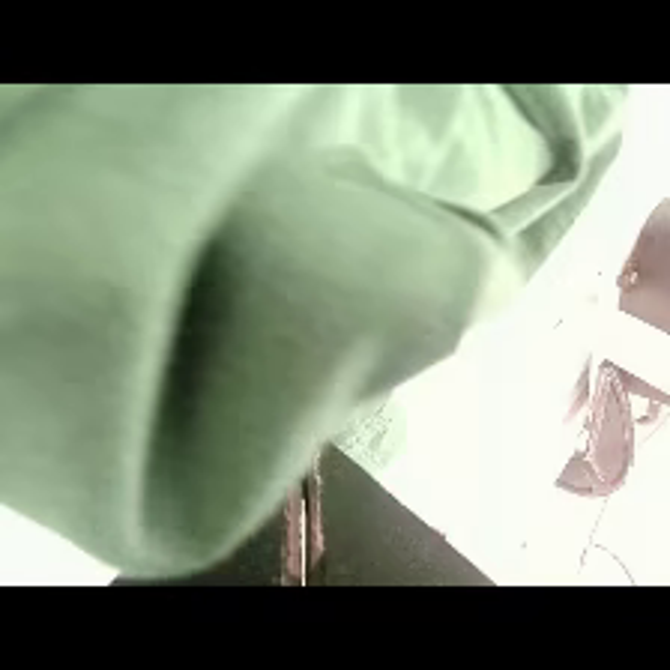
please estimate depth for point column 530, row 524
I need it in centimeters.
51

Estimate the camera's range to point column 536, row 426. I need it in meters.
0.46

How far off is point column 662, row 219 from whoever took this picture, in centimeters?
47

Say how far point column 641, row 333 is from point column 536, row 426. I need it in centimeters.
11

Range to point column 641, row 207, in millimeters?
467

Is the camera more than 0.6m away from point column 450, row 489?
No

